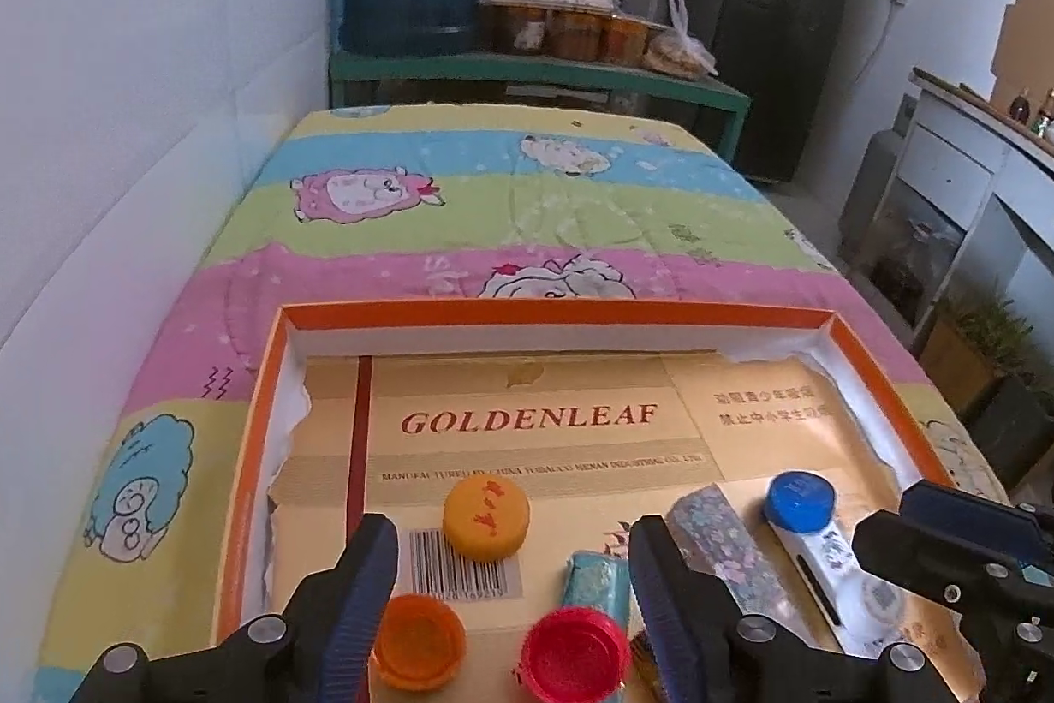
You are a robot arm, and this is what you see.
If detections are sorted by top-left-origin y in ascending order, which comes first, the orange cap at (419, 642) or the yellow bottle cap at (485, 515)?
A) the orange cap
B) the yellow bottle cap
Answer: B)
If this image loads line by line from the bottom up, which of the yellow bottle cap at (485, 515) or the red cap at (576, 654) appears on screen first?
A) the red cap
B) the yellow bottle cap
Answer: A)
